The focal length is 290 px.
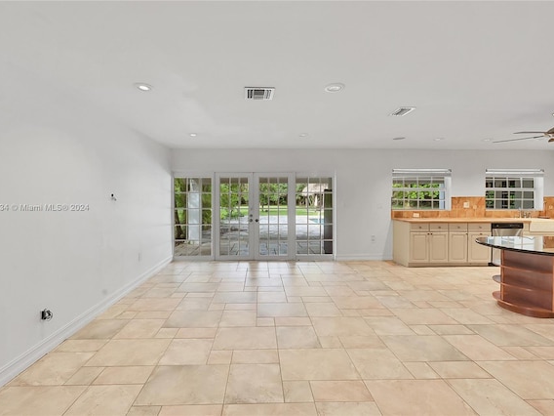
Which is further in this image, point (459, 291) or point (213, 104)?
point (459, 291)

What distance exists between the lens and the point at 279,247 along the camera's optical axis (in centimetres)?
616

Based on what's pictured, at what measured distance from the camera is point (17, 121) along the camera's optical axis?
2221 mm

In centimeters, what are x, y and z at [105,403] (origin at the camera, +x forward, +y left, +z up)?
(186, 112, -128)

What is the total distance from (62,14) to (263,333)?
9.40 feet

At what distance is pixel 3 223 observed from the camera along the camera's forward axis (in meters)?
2.10

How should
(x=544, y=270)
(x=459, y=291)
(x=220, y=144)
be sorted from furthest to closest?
(x=220, y=144) → (x=459, y=291) → (x=544, y=270)

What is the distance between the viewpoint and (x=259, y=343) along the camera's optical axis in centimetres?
262

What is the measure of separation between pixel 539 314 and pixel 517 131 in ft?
9.38

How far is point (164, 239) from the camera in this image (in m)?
5.61

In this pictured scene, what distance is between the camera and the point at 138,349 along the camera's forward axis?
8.31ft

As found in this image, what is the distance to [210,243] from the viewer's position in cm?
614

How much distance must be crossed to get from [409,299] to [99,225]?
13.1 feet

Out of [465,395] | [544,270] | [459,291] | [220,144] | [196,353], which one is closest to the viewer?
[465,395]

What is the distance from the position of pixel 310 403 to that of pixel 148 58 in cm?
271

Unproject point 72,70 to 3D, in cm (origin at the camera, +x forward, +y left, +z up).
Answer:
(236, 170, 114)

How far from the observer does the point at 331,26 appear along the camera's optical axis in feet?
5.89

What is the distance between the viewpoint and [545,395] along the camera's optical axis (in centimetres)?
194

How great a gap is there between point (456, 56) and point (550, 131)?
7.59ft

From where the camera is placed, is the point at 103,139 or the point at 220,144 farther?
the point at 220,144

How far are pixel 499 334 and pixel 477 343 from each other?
1.26 ft

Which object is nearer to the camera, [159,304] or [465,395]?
[465,395]

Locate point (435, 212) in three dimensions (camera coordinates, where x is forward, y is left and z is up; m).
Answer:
(6.22, -3.45, -0.10)
